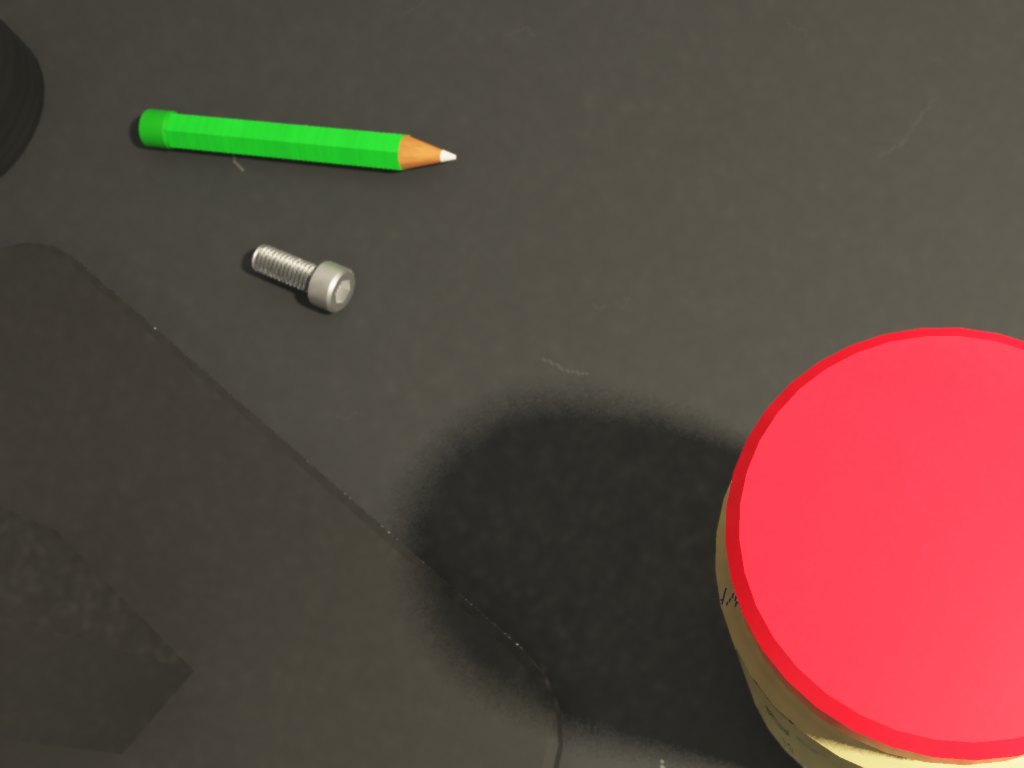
> Checking: how far is pixel [112, 397] from my camera right now?
Around 12.9 in.
> Less than 7 in between the lens and the bolt @ [307, 277]?
No.
> How far away from the viewer does the pencil @ [286, 141] sit?
Around 13.5 in.
> Pixel [402, 539] — depth?
Around 12.1 in.
> Please tell me whether pixel [187, 411] or pixel [933, 541] is farther from the camera.
Pixel [187, 411].
> Find the depth of pixel [916, 219].
Around 12.1 in.
> How far away from the viewer does pixel [954, 639] sit?
Around 6.3 in.
